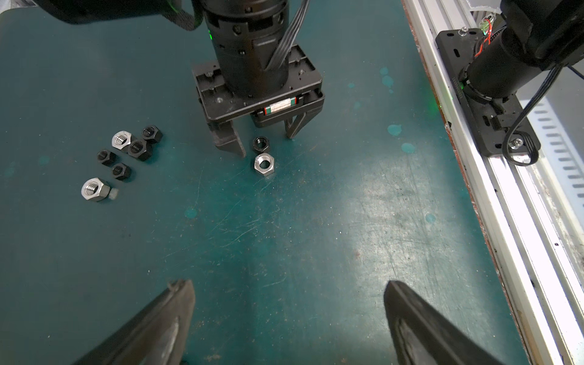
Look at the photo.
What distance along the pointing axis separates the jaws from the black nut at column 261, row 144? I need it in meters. about 0.192 m
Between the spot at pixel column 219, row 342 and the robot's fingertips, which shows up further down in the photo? the spot at pixel column 219, row 342
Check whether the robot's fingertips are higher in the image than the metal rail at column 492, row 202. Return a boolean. false
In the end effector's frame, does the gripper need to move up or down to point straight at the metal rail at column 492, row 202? down
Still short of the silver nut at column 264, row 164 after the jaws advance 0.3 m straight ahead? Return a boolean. false
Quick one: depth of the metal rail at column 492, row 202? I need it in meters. about 0.238 m
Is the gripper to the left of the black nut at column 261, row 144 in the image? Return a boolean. false
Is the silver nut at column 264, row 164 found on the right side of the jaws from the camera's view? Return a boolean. false
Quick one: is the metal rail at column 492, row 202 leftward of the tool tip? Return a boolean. false
